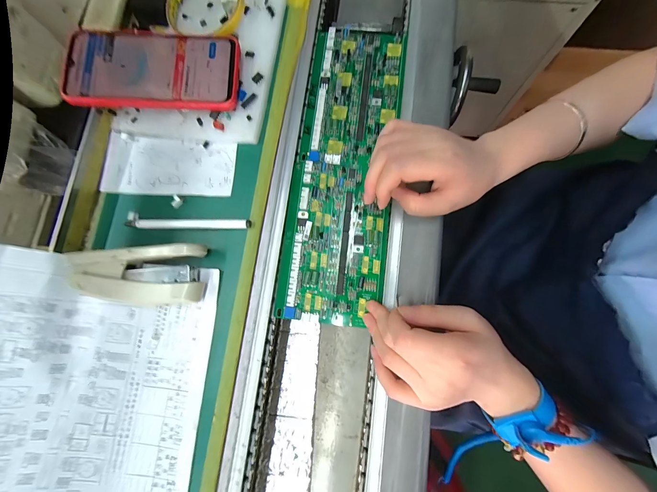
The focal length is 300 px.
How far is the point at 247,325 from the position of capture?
0.886 feet

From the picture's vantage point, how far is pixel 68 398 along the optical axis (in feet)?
0.871

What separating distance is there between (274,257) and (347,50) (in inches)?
9.33

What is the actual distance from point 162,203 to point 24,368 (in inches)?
7.00

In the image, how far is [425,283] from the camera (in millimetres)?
272

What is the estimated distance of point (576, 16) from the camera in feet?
1.936

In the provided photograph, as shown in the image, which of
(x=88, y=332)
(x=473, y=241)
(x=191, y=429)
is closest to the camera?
(x=191, y=429)

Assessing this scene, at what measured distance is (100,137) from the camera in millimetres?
315

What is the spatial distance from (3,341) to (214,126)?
25.5 centimetres

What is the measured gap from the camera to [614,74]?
0.289 meters

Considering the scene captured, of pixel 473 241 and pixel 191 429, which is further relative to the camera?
pixel 473 241

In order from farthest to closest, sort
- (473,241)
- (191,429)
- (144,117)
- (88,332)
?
(473,241)
(144,117)
(88,332)
(191,429)

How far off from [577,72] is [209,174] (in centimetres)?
90.8

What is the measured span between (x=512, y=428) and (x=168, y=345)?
0.972 feet

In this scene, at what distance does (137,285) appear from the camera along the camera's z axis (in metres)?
0.261

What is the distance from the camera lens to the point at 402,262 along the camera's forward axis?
0.278 m

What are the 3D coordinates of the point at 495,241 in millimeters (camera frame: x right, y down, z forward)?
(217, -6, 392)

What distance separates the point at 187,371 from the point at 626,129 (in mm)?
453

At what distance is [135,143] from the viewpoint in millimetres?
318

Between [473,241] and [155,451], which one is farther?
[473,241]

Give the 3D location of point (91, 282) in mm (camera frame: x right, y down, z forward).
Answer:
(-204, 31, 261)

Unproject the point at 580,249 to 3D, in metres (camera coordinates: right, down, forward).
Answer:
(0.292, 0.004, 0.351)

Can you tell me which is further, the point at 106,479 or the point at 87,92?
the point at 87,92
